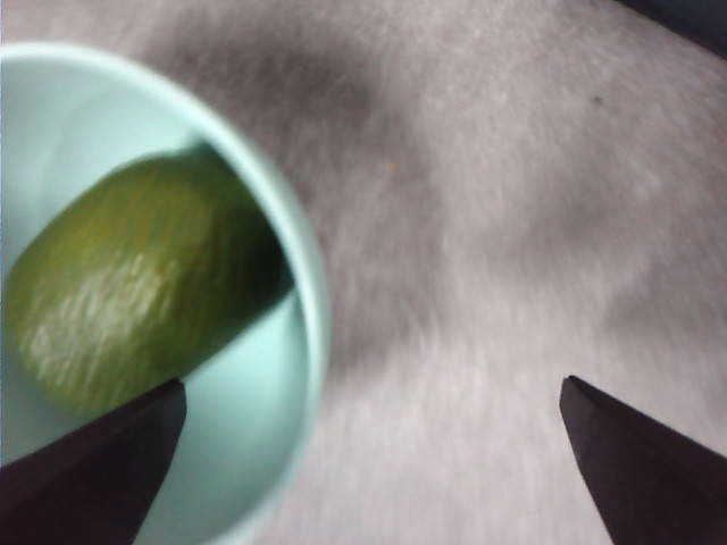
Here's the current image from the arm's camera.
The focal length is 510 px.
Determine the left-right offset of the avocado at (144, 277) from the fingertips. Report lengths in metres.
Left: 0.050 m.
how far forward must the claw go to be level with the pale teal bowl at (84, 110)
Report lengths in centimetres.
2.4 cm.
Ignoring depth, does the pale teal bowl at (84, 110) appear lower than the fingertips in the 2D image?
No.
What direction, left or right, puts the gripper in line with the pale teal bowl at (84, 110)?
Left.
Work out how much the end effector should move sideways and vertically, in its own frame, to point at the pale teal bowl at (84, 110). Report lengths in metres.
Left: 0.070 m, then up: 0.063 m.
